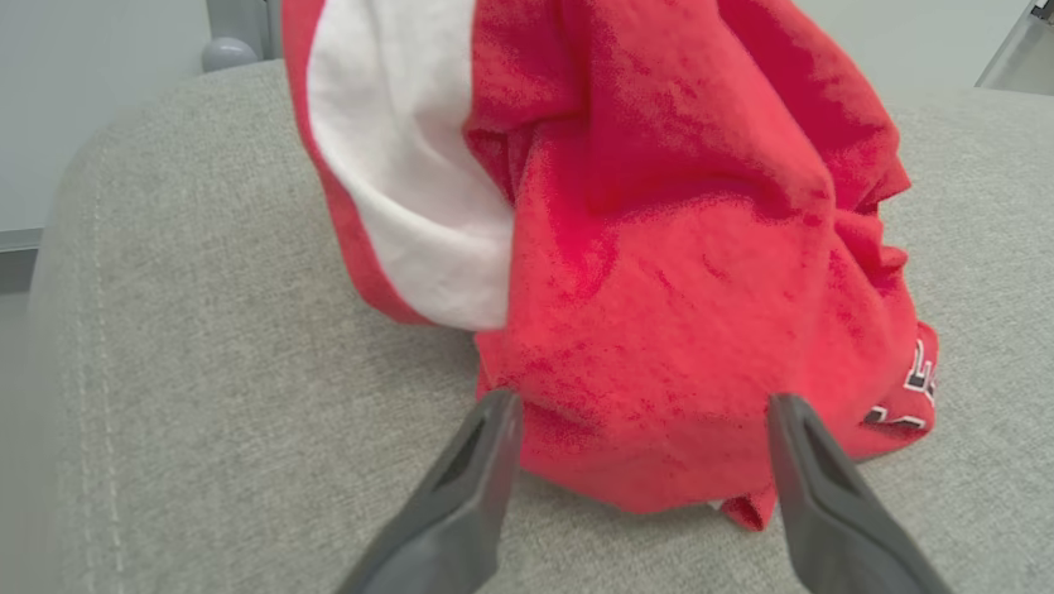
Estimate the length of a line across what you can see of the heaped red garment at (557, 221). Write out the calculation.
Real size ≈ 12.6 cm
Opposite edges: (358, 291), (883, 107)
Size in pixels = √((883 − 358)² + (291 − 107)²) = 556 px
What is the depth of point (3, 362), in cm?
48.7
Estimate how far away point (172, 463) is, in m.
0.150
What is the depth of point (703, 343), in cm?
12.0
